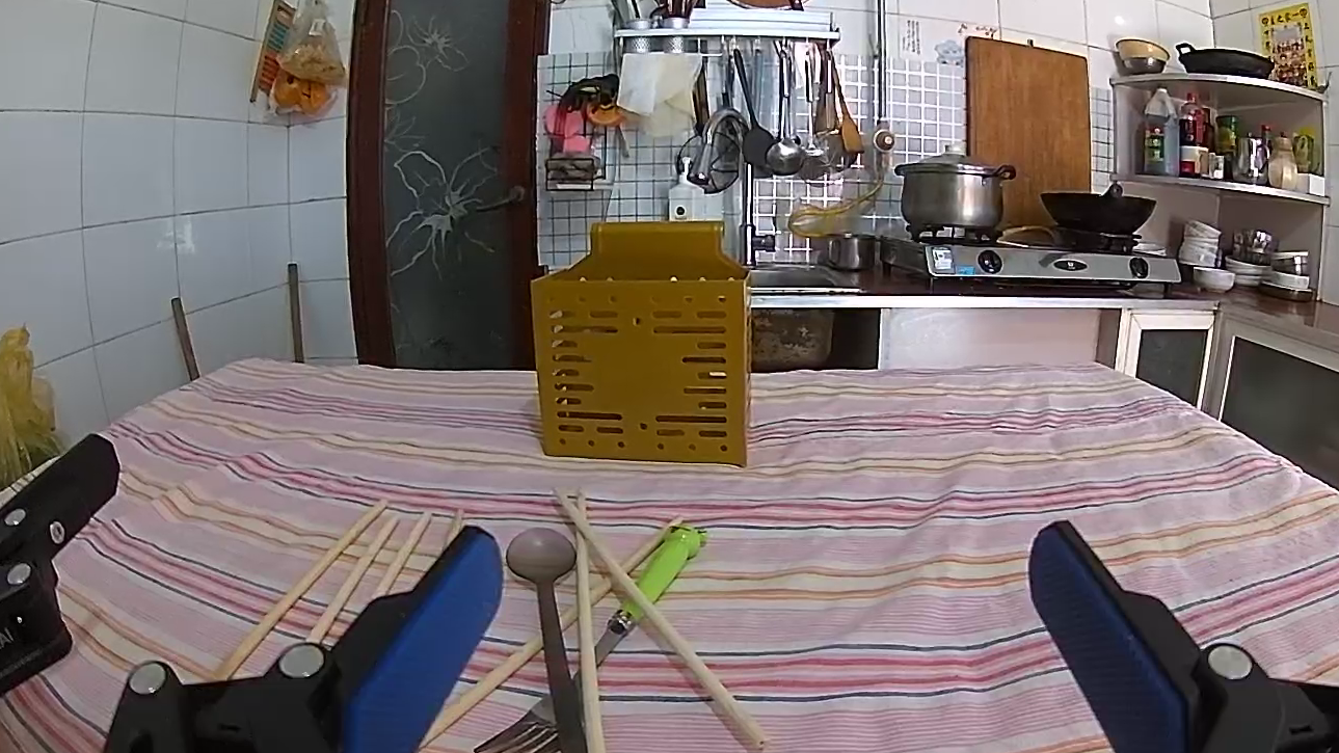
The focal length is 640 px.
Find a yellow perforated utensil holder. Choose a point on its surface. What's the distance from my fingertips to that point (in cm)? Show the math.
Where the fingertips would meet: at (767, 515), depth ≈ 12.9 cm
Yellow perforated utensil holder: at (641, 329), depth ≈ 42.8 cm
Ahead = object depth − fingertip depth = 42.8 − 12.9 = 29.9 cm
Right of the fingertips ≈ -8.2 cm
Down from the fingertips ≈ -4.3 cm
Straight-line distance = √(ahead² + right² + down²) = √(29.9² + (-8.2)² + (-4.3)²) = 31.3 cm
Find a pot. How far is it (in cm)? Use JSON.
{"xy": [946, 189], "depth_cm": 135.6}
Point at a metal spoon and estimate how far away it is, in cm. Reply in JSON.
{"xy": [542, 555], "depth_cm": 30.0}
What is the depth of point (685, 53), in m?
1.525
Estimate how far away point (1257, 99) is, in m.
1.427
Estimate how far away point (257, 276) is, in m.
1.447
